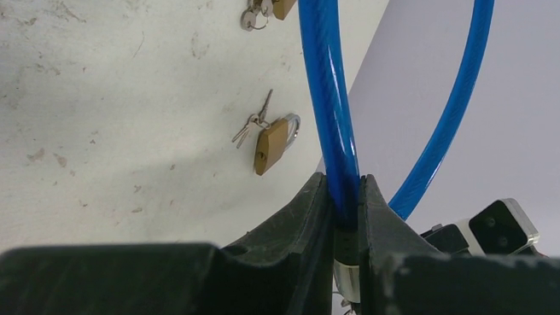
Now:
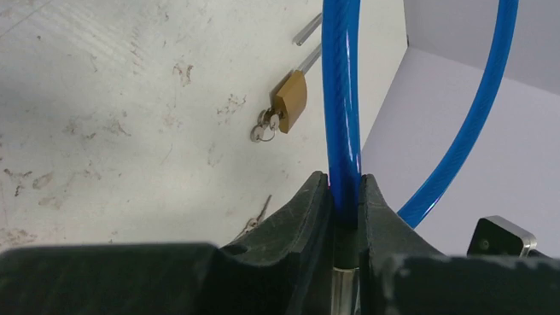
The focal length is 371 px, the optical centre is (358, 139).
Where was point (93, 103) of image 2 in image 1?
out of view
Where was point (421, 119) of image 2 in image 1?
[437, 4]
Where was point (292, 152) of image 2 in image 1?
[292, 42]
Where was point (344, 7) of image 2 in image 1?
moved
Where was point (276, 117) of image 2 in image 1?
[268, 0]
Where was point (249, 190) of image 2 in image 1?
[246, 85]
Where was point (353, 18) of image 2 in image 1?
moved
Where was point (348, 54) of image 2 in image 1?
moved
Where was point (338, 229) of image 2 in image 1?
on the gripper
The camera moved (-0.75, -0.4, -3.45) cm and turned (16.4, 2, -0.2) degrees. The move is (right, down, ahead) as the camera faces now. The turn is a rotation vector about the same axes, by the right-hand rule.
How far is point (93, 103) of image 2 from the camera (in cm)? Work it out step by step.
In image 1: out of view, so can't triangulate
Estimated depth: about 20.7 cm
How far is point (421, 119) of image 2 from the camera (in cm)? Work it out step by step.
In image 1: (437, 4)
Lens distortion: small
Corrected for the turn = (437, 4) rotated by (-16.4, -2, 0.2) degrees = (420, 116)
Shift in y = 116 - 119 = -3 px, too small to triangulate
Estimated depth: about 88.7 cm
